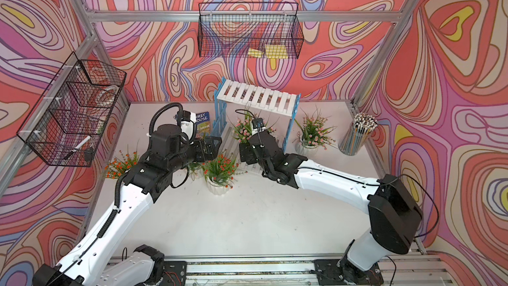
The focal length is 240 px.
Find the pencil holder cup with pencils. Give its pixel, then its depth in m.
(361, 125), 0.903 m
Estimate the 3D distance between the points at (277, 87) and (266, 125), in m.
0.44
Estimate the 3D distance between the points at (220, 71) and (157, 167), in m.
0.68
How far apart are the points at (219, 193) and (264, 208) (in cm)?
17.6
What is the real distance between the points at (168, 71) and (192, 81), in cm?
12.1
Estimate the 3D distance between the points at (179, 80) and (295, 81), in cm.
56.7
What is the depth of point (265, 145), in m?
0.63
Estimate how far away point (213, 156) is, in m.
0.65
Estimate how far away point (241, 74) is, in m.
1.15
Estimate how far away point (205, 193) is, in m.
0.92
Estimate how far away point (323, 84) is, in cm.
120.2
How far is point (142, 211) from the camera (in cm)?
49.4
